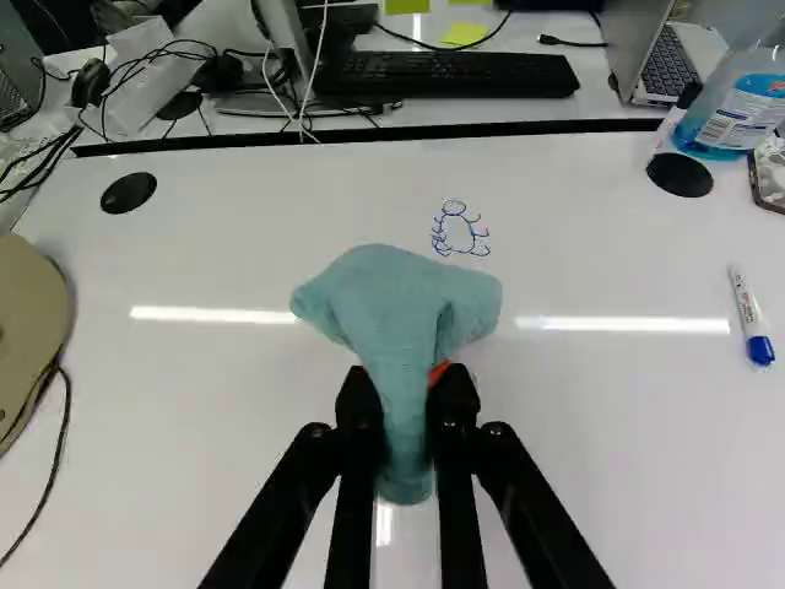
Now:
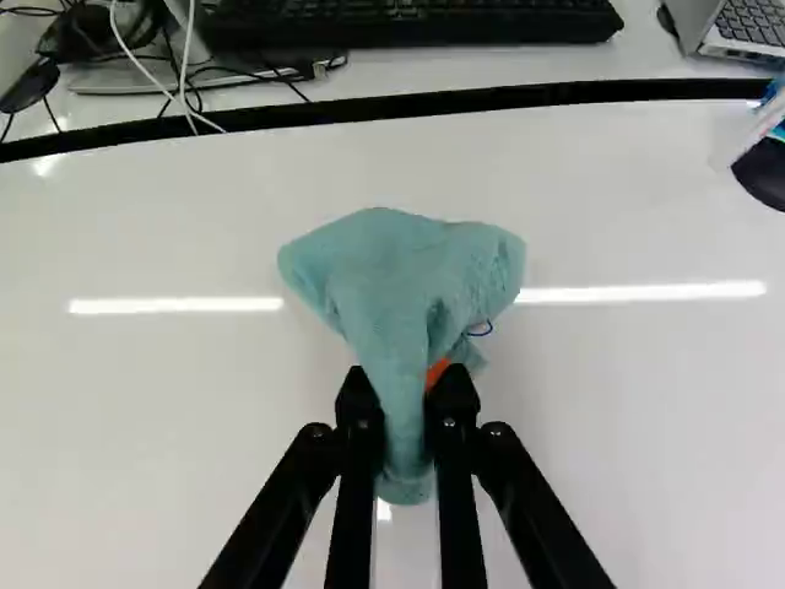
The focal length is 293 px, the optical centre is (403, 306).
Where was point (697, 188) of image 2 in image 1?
[622, 182]
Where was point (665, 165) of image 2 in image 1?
[603, 169]
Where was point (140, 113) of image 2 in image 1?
[266, 128]
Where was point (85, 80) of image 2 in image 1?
[225, 104]
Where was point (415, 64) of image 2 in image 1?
[446, 107]
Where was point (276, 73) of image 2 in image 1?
[358, 109]
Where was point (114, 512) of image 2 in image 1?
[265, 338]
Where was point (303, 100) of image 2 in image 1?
[375, 126]
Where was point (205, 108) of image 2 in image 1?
[313, 128]
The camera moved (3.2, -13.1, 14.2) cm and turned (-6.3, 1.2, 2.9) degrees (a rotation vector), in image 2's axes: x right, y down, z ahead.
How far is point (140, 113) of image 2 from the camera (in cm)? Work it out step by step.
Match in image 1: (266, 128)
Lens distortion: too large to triangulate
Estimated depth: about 31.3 cm
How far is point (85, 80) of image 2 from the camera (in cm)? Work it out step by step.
Match in image 1: (225, 104)
Lens distortion: too large to triangulate
Estimated depth: about 32.9 cm
